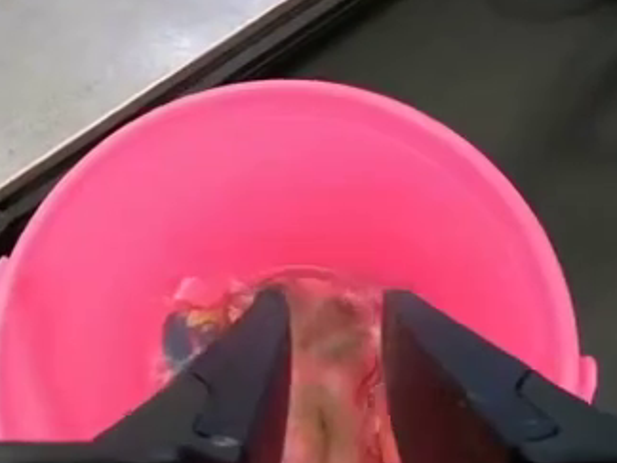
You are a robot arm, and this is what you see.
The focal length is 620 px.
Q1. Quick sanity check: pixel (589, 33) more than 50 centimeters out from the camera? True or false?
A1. false

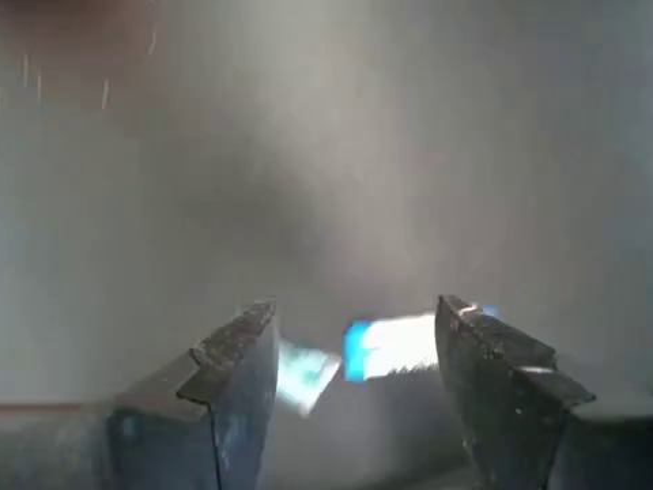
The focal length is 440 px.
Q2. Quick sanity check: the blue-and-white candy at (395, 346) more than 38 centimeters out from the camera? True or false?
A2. false

